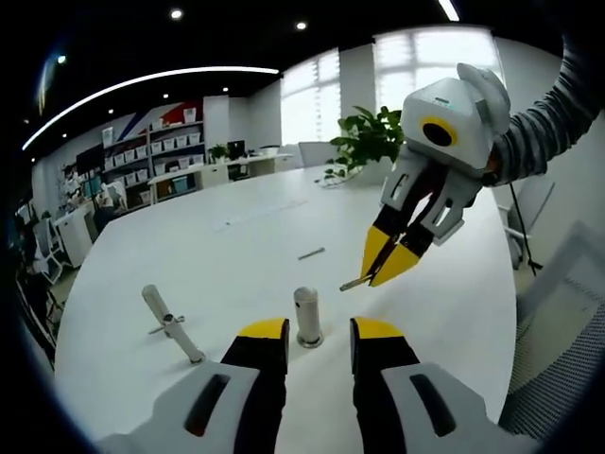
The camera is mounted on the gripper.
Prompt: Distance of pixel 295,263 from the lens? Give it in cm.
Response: The camera is 30.9 centimeters from pixel 295,263.

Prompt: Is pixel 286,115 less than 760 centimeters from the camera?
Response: yes

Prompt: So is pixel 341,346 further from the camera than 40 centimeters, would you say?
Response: no

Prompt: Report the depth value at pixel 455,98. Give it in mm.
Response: I'd say 81 millimeters.

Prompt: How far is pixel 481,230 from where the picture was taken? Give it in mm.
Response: 395 millimeters.

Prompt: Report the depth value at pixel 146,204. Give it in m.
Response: 3.393 meters, roughly.

